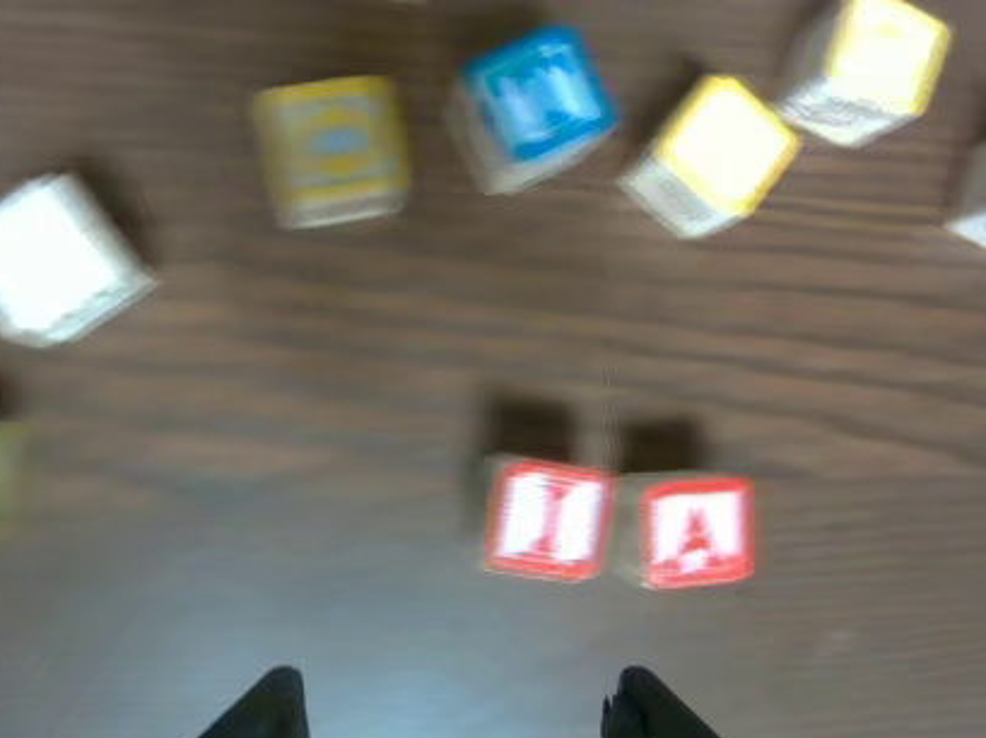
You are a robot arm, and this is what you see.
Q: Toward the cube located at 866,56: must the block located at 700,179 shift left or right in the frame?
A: Right.
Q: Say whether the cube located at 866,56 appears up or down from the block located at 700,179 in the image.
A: Up.
